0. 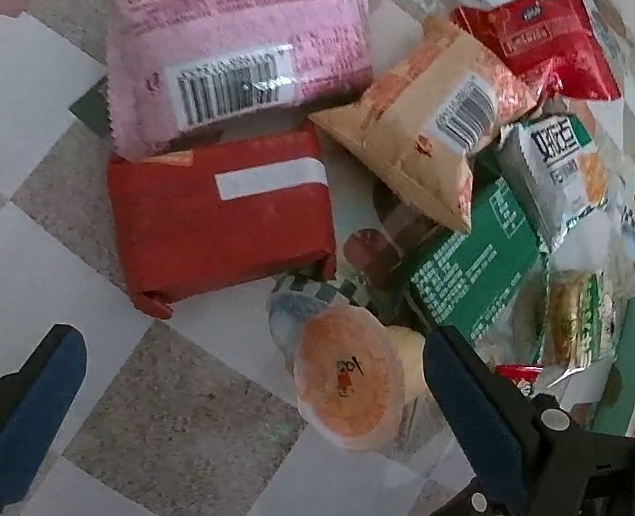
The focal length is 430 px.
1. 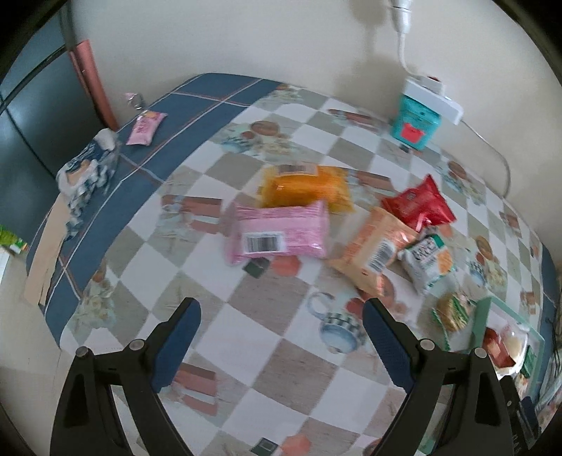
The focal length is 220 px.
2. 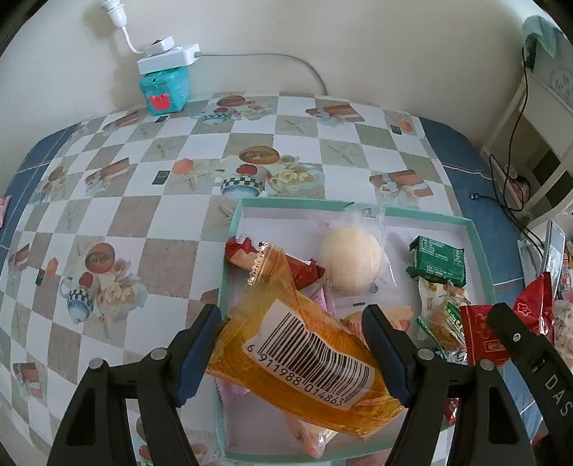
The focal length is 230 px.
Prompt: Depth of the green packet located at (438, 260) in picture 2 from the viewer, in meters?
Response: 0.201

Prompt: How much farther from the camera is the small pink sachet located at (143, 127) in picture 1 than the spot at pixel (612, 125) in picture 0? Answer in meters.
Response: 0.045

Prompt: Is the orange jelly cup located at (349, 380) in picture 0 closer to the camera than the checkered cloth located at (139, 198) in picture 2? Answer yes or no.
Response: Yes

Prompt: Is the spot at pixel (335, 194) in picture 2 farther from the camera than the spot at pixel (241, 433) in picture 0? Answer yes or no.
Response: Yes

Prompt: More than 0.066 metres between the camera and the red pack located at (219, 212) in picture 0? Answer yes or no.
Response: Yes

